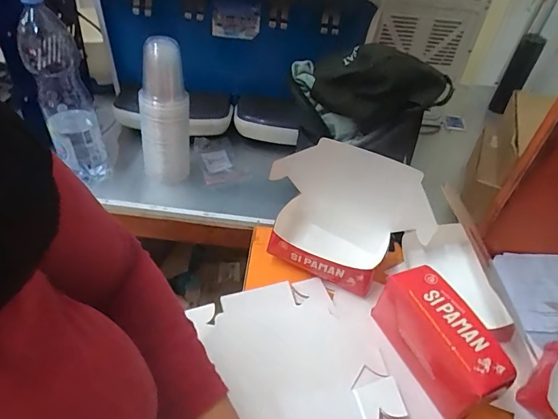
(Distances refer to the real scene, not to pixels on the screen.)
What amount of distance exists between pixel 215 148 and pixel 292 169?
303 millimetres

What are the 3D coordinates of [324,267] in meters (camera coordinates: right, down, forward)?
(0.071, 0.091, 0.626)

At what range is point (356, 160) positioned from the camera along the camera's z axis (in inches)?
24.55

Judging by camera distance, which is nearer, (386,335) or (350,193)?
(386,335)

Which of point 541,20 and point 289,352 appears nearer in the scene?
point 289,352

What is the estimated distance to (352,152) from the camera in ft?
2.036

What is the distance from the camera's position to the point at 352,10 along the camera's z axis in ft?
2.306

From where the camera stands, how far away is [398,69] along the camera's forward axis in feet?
2.020

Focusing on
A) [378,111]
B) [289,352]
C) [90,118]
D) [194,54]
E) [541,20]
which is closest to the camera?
[289,352]

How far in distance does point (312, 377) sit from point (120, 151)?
69.3cm

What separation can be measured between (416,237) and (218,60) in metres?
0.561

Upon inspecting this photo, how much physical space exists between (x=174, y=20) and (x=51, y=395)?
74.2 centimetres

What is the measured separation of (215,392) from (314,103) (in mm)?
502

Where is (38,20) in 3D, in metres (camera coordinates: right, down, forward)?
(-0.376, -0.295, 0.627)

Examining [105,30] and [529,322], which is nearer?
[529,322]

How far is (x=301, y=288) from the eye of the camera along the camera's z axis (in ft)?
2.117

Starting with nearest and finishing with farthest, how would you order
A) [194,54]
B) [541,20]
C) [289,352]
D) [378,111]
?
[289,352]
[378,111]
[194,54]
[541,20]

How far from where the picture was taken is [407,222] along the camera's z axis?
658mm

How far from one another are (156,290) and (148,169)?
0.479 m

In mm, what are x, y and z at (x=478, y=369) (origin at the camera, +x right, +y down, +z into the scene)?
(229, 184, 461)

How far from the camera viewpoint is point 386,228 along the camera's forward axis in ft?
2.238

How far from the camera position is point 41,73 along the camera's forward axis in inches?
26.08

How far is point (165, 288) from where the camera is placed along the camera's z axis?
0.415 metres
